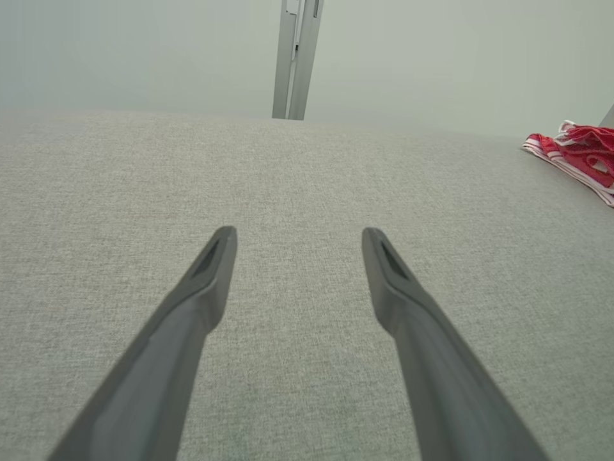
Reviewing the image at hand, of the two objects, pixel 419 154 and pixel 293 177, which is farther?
pixel 419 154

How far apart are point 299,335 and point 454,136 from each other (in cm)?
43.1

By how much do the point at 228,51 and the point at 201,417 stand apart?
678 mm

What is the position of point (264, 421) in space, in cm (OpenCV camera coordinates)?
(-2.0, 9.2, 15.1)

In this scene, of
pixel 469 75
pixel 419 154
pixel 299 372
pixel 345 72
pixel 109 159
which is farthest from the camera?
pixel 469 75

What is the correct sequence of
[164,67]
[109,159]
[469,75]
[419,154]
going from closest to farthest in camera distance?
[109,159]
[419,154]
[164,67]
[469,75]

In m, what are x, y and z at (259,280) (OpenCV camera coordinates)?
(-0.031, 0.032, 0.203)

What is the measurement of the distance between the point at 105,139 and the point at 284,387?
0.297 meters

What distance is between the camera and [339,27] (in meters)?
0.634

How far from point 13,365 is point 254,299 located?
0.126m

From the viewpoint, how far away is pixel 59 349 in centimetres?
15.2

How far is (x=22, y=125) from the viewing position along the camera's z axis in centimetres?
30.8

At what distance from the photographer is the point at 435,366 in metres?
0.064

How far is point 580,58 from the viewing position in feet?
2.604

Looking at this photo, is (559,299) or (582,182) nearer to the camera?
(559,299)

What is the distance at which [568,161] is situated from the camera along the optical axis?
0.436 m

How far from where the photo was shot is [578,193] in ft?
1.280

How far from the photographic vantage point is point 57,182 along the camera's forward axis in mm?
239

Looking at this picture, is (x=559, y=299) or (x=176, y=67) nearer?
(x=559, y=299)

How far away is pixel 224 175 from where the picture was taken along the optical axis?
282 mm

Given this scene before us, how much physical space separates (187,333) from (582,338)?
0.270 metres

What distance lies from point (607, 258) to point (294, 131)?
0.347 m

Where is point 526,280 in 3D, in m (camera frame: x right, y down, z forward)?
(0.170, 0.038, 0.249)
